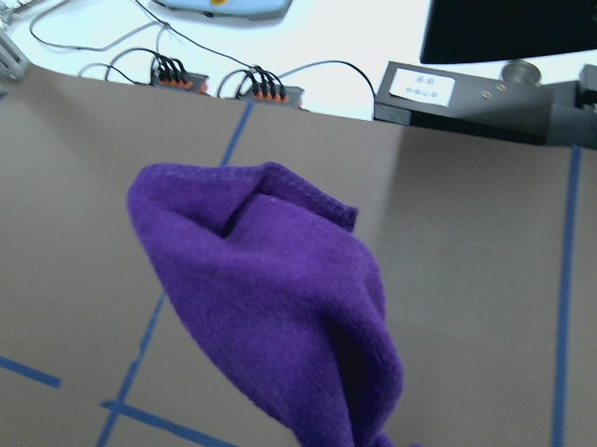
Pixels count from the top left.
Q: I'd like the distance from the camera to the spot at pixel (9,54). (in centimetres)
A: About 63.5 centimetres from the camera.
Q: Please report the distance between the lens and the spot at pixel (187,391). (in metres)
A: That's 0.432 metres.
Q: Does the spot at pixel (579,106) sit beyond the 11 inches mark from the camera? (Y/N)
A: Y
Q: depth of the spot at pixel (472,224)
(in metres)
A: 0.468 metres, roughly.
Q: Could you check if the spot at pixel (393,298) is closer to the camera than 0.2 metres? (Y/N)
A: N
